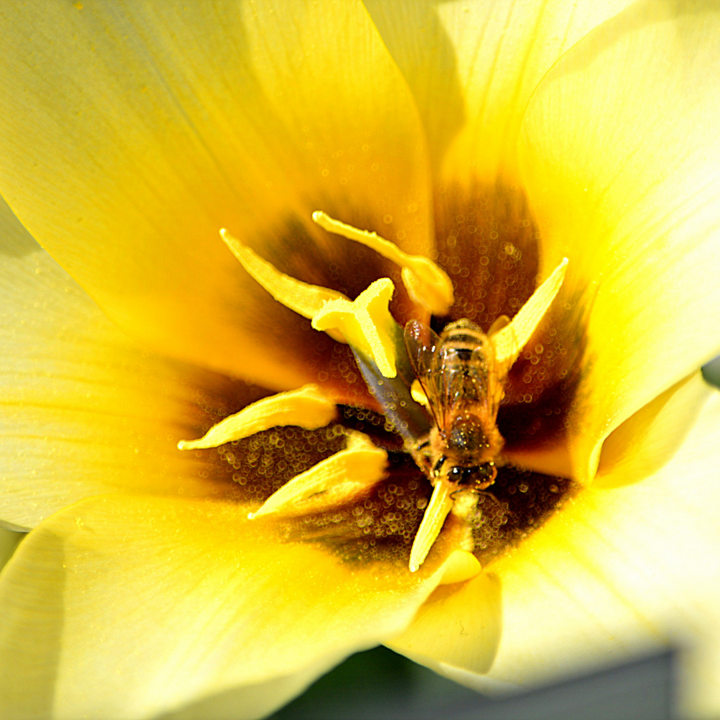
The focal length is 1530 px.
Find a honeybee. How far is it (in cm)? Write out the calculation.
Location: (456, 402)
Opposite edges: (449, 325), (467, 486)
Size in the image = sqrt((467 - 449)**2 + (486 - 325)**2) = 162 px
Actual size ~ 1.2 cm
Distance = focal length * actual size / size in the image = 1530 * 1.2 / 162 = 11.3 cm
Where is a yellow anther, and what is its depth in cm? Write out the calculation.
Location: (270, 417)
Opposite edges: (178, 443), (330, 400)
Size in the image = sqrt((330 - 178)**2 + (443 - 400)**2) = 158 px
Actual size ~ 1.2 cm
Distance = focal length * actual size / size in the image = 1530 * 1.2 / 158 = 11.6 cm
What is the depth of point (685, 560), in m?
0.097
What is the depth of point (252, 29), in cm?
11.4
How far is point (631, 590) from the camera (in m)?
0.098
